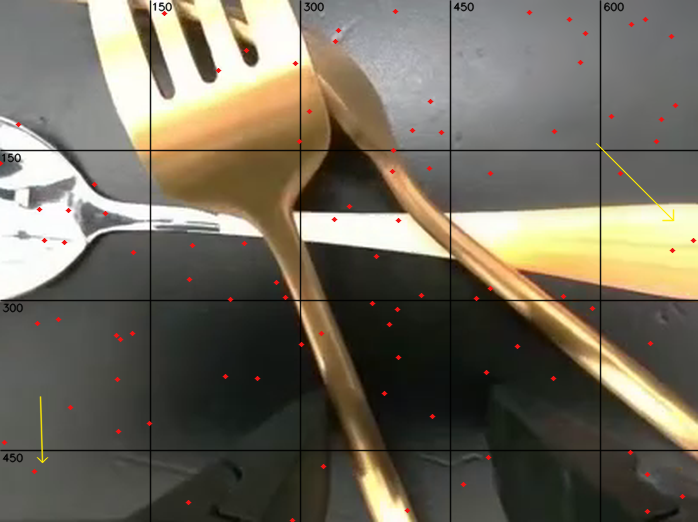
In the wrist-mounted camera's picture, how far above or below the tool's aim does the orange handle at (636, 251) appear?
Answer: 3.0 centimetres up
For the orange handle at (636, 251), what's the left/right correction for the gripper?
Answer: 4.3 centimetres to the right
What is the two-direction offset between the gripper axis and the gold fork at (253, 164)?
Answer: 2.7 centimetres to the left, 4.8 centimetres up
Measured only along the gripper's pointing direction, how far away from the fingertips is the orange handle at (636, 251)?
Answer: 0.8 centimetres
